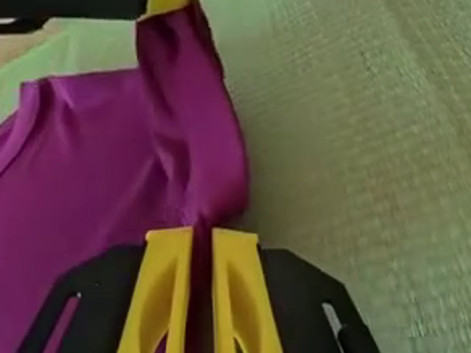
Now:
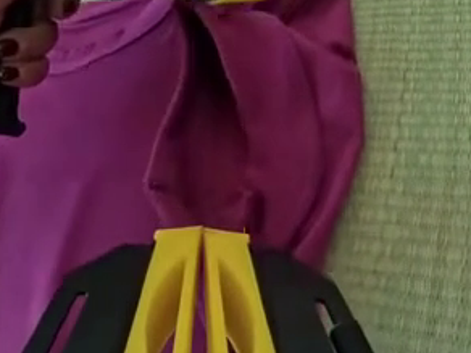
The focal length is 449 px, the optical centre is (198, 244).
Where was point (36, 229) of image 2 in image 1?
out of view
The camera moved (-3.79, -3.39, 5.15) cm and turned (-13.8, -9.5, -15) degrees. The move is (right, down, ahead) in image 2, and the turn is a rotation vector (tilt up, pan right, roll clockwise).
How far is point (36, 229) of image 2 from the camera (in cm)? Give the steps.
In image 1: out of view, so can't triangulate
Depth ≈ 32.1 cm
